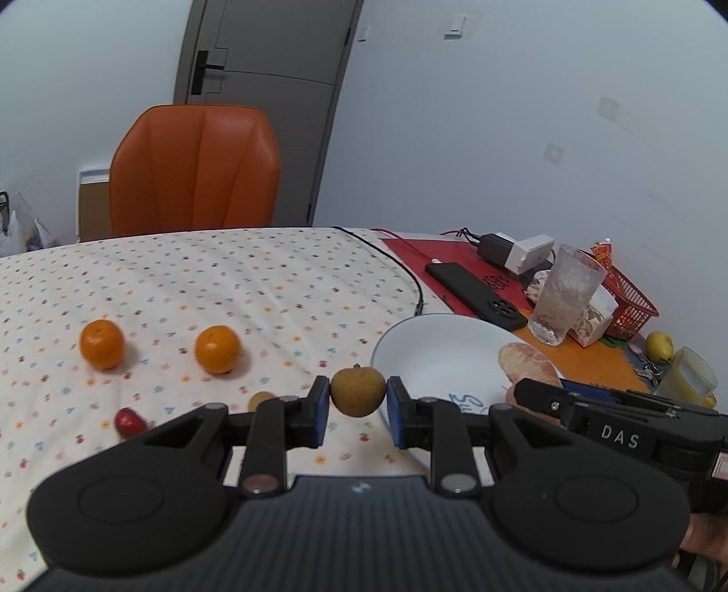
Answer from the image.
Operator: The small round brown fruit @ <356, 390> or pixel <139, 327>, farther from camera?
Robot: pixel <139, 327>
Operator: What distance is there between the black phone @ <478, 296> and pixel <540, 441> in cm?
Robot: 40.7 cm
Operator: quick check: the charger @ <514, 250> or the wedge @ <528, 364> closer to cam?
Robot: the wedge
Operator: Of the black phone @ <478, 296> and the white plate @ <427, 351>, which has the smaller depth?
Robot: the white plate
Operator: Distance, the wedge @ <528, 364> to the orange chair @ <196, 167> in cm?
Robot: 93.9 cm
Operator: Looking from the camera, how much further away is pixel <412, 122> than pixel <401, 337> in cm?
Robot: 86.9 cm
Operator: Between the orange chair @ <196, 167> and pixel <311, 60>, what's closest to the camera?
Robot: the orange chair @ <196, 167>
